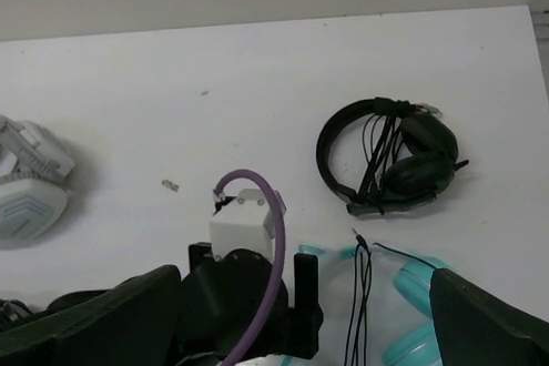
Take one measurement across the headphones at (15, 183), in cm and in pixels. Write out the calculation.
Actual size ≈ 16.1 cm
Opposite edges: (15, 122), (15, 240)
Size in pixels = 240 - 122 = 118 px
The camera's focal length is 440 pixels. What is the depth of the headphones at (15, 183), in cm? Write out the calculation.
Distance = focal length * actual size / size in pixels = 440 * 16.1 / 118 = 60.0 cm
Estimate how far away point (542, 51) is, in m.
0.671
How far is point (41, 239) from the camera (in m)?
0.632
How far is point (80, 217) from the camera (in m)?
0.638
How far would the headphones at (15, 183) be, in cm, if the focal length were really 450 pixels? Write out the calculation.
Distance = focal length * actual size / size in pixels = 450 * 16.1 / 118 = 61.4 cm
